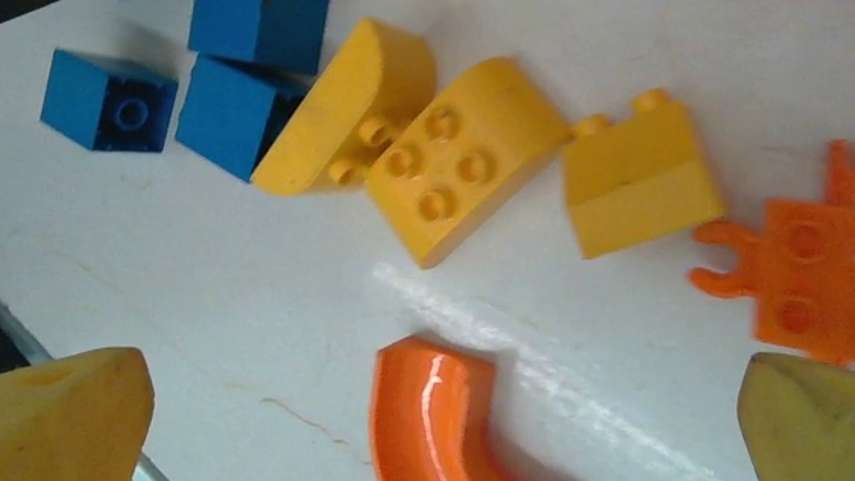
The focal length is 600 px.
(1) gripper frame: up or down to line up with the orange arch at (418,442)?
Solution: Down
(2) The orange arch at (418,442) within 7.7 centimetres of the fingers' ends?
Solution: No
